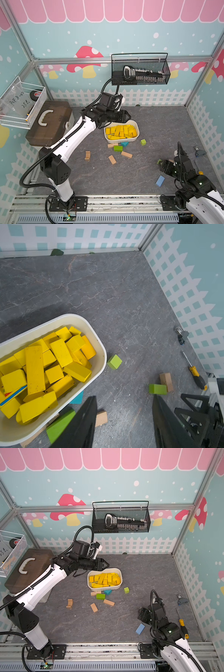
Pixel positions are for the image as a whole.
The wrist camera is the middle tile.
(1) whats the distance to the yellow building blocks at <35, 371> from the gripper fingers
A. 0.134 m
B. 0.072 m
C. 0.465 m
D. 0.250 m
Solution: D.
